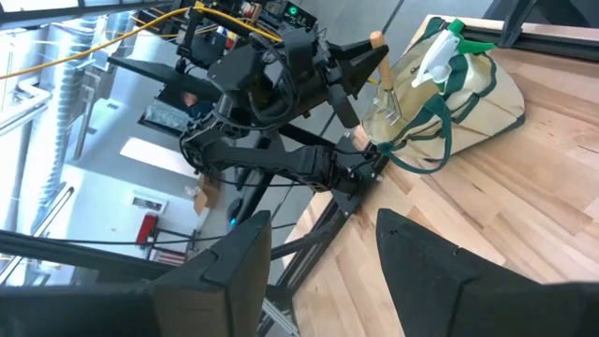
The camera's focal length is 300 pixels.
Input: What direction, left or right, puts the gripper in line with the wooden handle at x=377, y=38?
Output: right
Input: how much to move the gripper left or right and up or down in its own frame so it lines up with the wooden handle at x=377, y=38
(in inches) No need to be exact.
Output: right: 4, then up: 3
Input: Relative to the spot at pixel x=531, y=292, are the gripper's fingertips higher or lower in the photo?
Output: higher
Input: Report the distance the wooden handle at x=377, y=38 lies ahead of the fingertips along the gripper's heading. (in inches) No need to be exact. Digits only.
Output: 14
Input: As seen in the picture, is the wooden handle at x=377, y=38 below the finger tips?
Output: no
